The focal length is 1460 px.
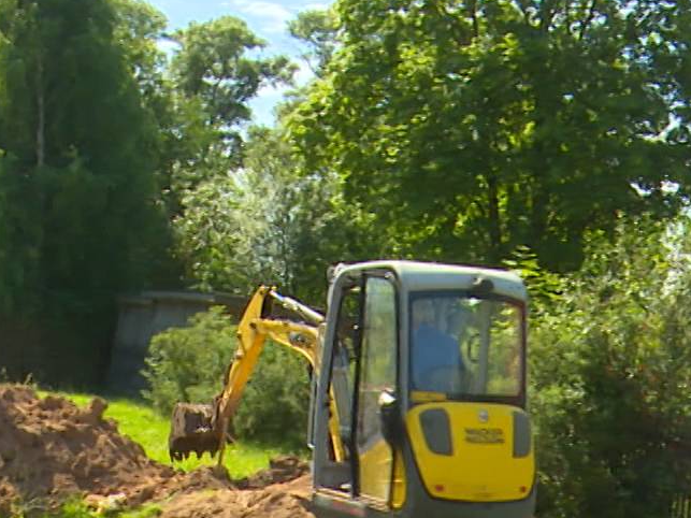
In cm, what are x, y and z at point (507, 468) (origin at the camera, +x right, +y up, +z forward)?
(133, -172, 1201)

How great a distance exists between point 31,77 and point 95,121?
1732 mm

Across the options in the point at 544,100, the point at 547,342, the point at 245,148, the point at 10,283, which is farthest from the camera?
the point at 245,148

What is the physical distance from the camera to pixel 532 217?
89.7 ft

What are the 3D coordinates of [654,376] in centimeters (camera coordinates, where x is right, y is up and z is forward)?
(365, -140, 1742)

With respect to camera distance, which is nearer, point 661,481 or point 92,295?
point 661,481

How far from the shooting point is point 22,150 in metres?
32.7

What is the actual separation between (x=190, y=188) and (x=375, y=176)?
14155 millimetres

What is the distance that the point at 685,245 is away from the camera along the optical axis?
60.0 ft

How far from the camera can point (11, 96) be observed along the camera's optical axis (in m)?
32.1

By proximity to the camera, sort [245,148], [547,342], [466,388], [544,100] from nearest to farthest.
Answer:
1. [466,388]
2. [547,342]
3. [544,100]
4. [245,148]

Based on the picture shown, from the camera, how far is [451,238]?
28.3 metres

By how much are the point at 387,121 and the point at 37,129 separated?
927cm

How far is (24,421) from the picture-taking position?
51.0 ft

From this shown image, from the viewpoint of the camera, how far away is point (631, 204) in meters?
26.2

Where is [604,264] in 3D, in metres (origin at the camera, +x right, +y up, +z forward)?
(3.28, -0.09, 18.79)

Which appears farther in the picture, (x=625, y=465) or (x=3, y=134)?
(x=3, y=134)

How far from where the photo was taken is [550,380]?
1725 centimetres

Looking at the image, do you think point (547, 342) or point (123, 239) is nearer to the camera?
point (547, 342)

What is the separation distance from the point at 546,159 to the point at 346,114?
4280 millimetres

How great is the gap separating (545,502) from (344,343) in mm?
5780

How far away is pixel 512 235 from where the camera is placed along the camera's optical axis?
2747 centimetres

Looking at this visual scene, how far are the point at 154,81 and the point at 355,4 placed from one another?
46.6 ft
